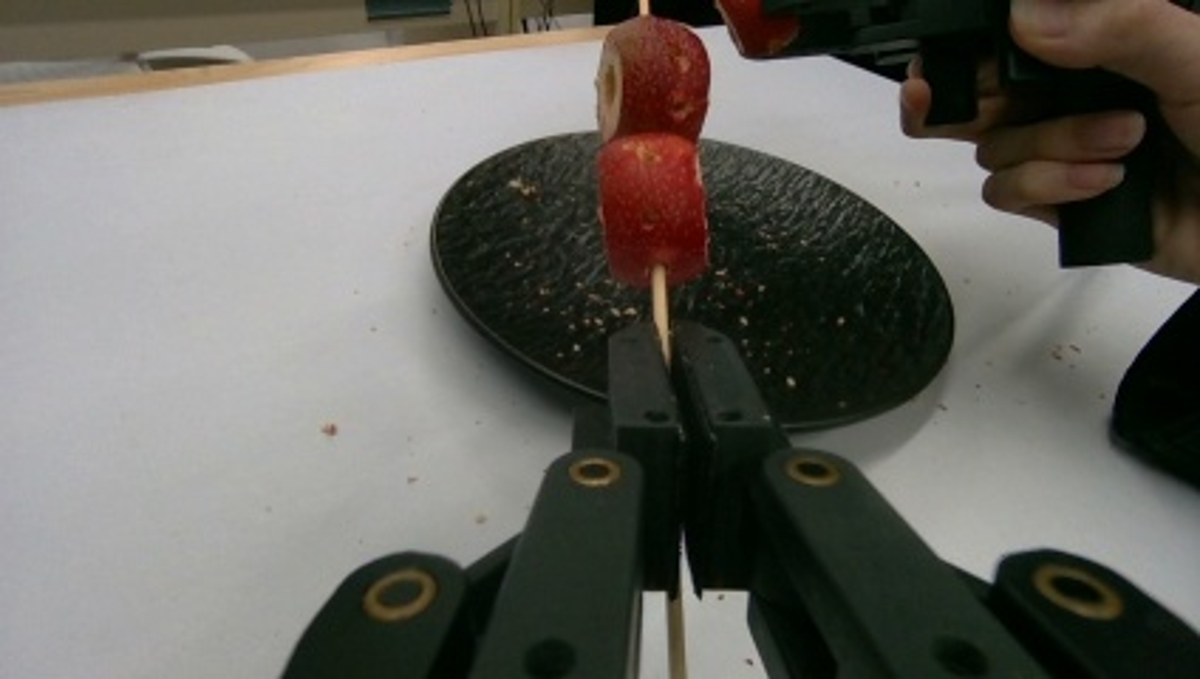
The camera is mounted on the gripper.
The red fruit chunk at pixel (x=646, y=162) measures 0.02 meters across.
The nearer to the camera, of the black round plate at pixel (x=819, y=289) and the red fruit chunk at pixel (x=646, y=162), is the red fruit chunk.
